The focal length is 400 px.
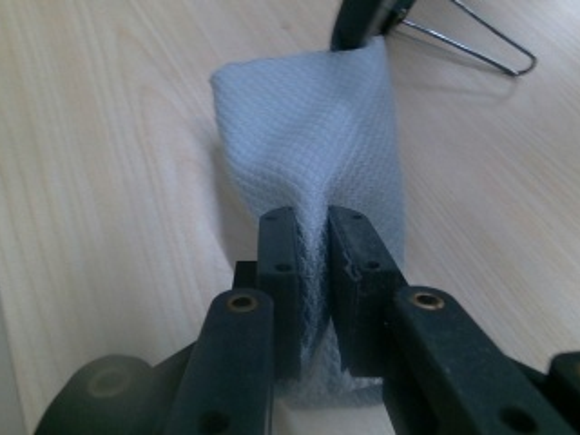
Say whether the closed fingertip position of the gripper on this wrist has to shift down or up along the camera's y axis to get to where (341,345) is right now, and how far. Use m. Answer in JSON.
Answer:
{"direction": "down", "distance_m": 0.021}

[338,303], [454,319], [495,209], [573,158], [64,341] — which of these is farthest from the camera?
[573,158]

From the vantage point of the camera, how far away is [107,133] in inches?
6.17

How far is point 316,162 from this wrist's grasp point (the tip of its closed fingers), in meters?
0.022

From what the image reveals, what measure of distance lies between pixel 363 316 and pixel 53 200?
0.120 m

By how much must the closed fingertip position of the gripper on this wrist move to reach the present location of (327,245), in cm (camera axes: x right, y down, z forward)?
(0.5, 0.1, -1.4)

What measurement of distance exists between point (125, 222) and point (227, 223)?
3.6 centimetres

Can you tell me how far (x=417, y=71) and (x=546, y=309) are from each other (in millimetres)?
124

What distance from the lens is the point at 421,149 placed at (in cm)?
17.5

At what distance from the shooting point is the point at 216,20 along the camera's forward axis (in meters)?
0.201

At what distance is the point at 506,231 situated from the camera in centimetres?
15.9

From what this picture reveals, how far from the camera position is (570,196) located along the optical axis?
0.566 ft

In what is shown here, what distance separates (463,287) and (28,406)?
0.471ft

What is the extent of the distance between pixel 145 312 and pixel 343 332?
2.76 inches

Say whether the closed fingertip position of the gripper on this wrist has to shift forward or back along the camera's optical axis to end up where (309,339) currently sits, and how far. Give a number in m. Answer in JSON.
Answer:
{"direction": "back", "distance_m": 0.020}

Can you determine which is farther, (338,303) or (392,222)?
(392,222)

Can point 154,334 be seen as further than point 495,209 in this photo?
No

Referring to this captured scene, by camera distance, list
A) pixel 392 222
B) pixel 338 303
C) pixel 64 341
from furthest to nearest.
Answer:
pixel 392 222 > pixel 64 341 > pixel 338 303

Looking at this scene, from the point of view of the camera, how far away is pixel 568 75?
0.216 meters

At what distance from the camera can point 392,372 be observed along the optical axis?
7.6 cm

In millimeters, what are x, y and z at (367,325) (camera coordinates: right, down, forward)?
(15, 21, 78)

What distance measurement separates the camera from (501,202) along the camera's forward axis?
166mm

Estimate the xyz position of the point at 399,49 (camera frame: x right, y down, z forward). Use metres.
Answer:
(0.057, -0.088, 0.208)

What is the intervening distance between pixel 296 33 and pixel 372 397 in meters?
0.177

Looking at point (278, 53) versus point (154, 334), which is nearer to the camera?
point (154, 334)

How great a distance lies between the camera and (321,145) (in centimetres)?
11.5

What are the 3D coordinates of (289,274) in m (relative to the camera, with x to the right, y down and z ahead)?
(0.000, 0.011, 0.075)
